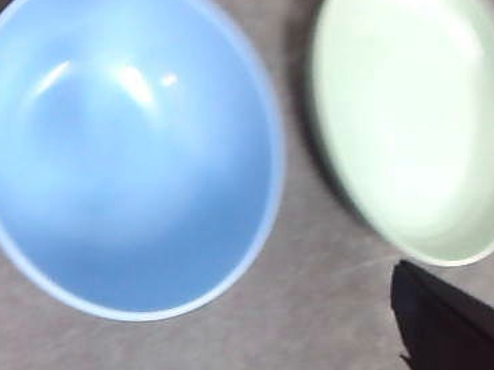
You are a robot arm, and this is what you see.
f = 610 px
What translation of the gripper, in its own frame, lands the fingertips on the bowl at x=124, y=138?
Left 2.1 cm, down 3.1 cm, forward 16.2 cm
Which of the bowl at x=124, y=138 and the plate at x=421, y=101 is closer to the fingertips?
The bowl
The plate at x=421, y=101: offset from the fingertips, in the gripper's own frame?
Right 16.7 cm, down 5.1 cm, forward 28.4 cm
